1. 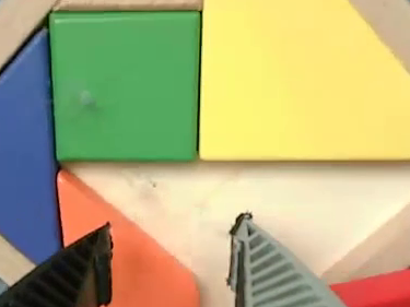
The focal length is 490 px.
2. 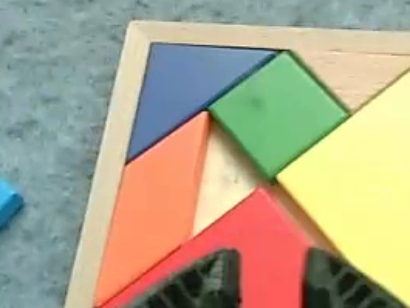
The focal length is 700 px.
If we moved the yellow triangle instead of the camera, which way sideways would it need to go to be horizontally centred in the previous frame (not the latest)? Left
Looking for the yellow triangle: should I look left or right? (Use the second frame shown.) Right
